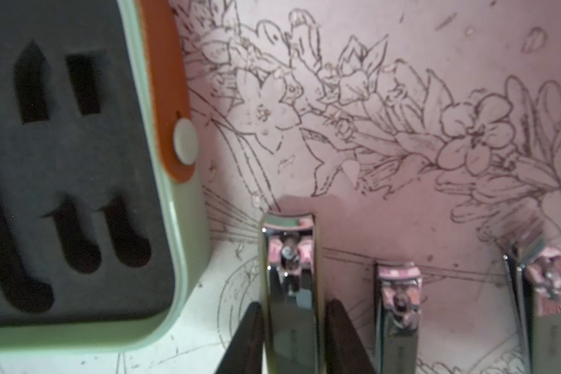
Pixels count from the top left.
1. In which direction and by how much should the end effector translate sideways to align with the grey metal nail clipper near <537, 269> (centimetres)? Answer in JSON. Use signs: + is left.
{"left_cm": -6.6}
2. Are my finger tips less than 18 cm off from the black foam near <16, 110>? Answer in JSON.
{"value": true}
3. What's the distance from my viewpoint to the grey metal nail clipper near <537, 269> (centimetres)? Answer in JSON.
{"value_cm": 7.8}
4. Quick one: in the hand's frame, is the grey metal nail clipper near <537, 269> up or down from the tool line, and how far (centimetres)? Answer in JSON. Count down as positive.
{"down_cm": -2.7}
